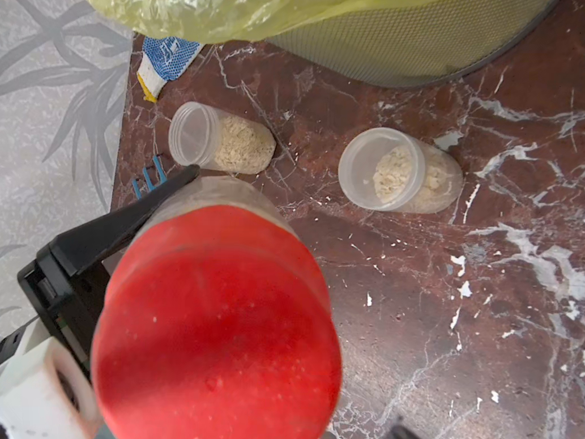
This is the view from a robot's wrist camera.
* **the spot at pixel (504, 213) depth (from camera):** 0.370 m
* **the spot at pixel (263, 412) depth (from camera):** 0.093 m
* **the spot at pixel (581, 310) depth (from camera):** 0.347 m
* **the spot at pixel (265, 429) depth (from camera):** 0.094 m
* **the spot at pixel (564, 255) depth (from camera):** 0.351 m
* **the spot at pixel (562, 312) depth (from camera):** 0.352 m
